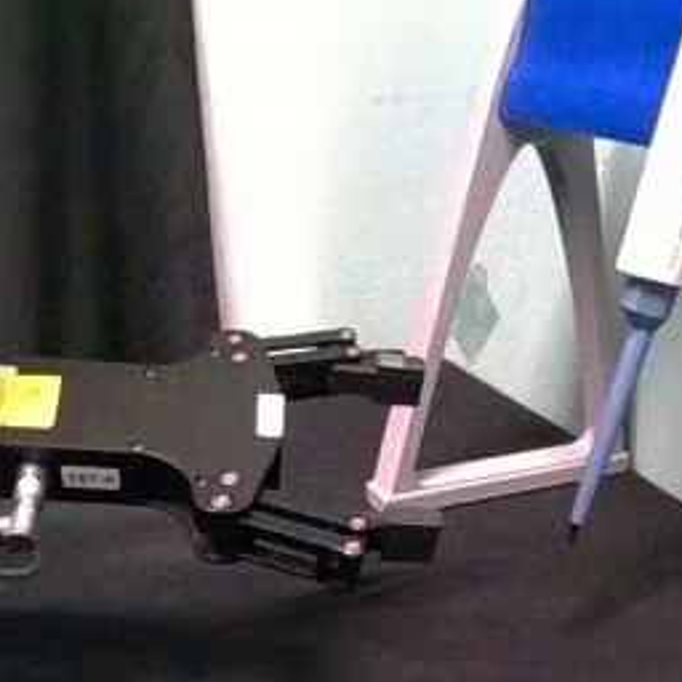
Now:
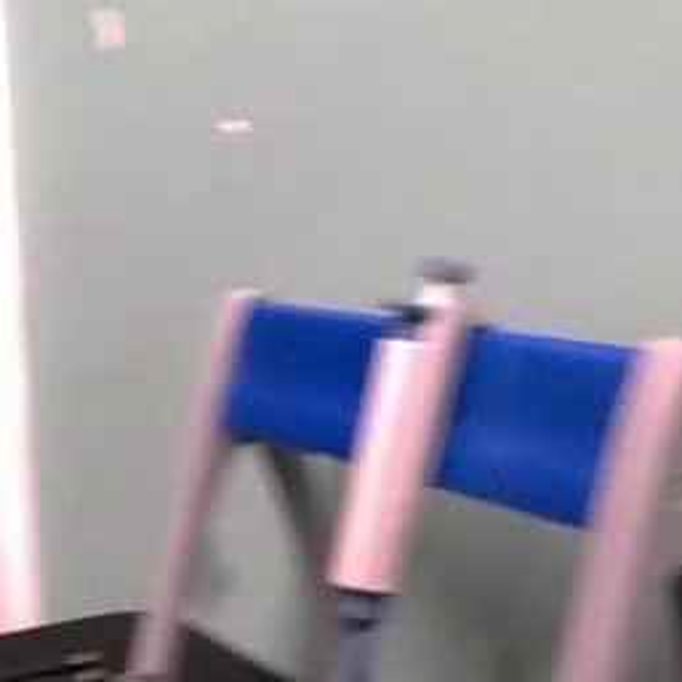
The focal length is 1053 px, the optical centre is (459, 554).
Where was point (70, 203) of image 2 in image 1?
out of view
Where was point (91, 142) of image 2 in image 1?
out of view
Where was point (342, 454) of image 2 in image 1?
[636, 135]
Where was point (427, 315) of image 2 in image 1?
out of view
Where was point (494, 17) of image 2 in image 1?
out of view
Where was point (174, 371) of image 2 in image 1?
[452, 85]
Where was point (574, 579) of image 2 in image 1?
out of view
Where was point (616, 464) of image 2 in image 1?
out of view
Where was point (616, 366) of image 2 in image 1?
out of view
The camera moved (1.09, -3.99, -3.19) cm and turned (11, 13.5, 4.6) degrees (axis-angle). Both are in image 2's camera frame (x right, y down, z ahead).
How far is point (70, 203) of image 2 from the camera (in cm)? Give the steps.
Match in image 1: out of view, so can't triangulate
Depth ≈ 89.7 cm
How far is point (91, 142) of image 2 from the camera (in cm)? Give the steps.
Match in image 1: out of view, so can't triangulate
Depth ≈ 84.9 cm
